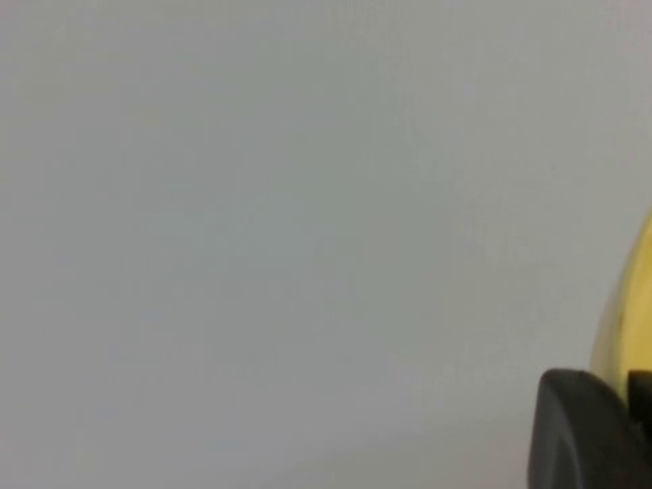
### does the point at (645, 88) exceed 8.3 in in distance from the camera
Yes

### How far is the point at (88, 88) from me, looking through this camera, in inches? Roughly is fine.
12 in or so.

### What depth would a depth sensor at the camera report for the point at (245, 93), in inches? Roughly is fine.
It's about 12 in away.

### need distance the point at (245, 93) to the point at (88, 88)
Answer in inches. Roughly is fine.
About 2 in, straight-line.

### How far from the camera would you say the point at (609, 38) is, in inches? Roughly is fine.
That's 13 in.

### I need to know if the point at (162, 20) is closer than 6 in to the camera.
No

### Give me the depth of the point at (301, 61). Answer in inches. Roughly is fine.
Roughly 12 in.

